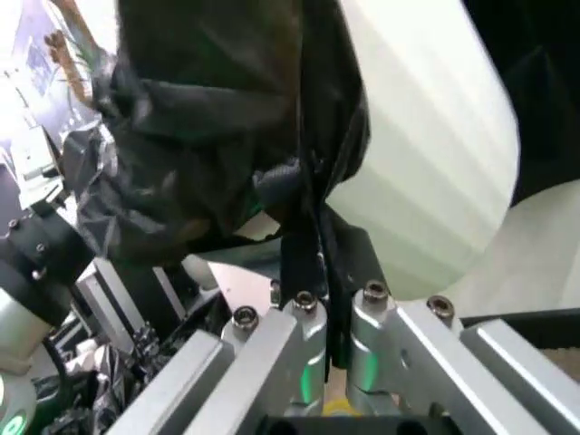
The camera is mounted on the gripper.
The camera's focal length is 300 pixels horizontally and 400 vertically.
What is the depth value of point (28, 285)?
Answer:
Somewhere near 197 mm.
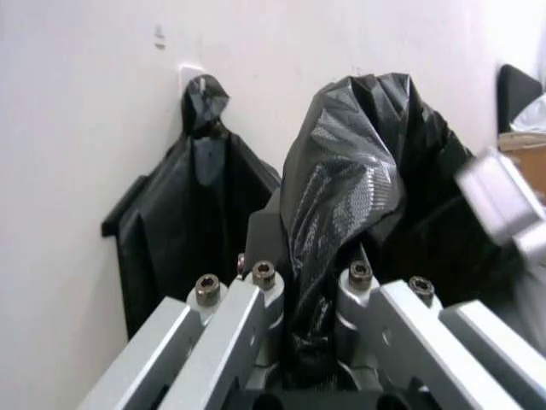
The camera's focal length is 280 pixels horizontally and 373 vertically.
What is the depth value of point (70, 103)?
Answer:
Somewhere near 372 mm.
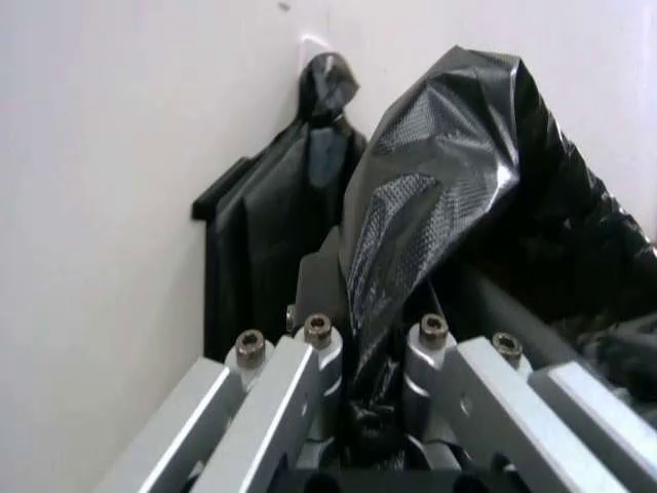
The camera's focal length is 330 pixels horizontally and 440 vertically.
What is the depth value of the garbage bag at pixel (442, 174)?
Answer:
Somewhere near 104 mm.
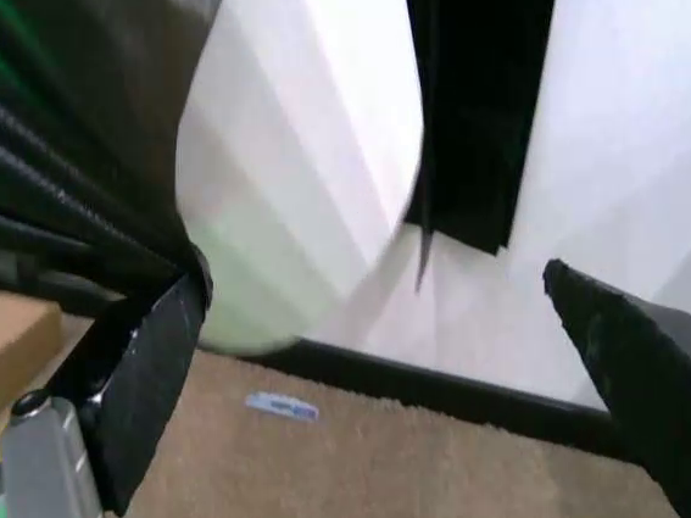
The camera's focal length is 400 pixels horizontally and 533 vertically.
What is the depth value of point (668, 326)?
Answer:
Somewhere near 83 mm.
